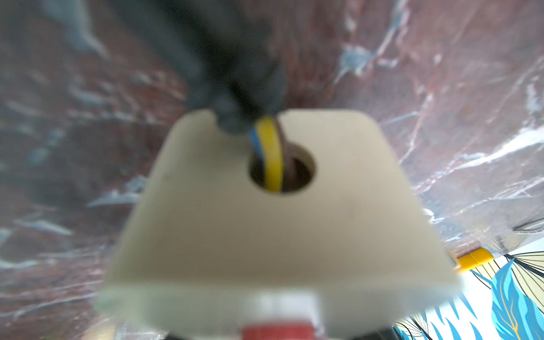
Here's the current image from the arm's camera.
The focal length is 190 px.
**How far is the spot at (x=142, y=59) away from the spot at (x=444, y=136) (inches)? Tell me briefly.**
~3.3in

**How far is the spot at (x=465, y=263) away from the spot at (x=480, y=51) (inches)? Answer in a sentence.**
It comes to 12.1in.

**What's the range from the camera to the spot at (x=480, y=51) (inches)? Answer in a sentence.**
Its depth is about 1.7in.

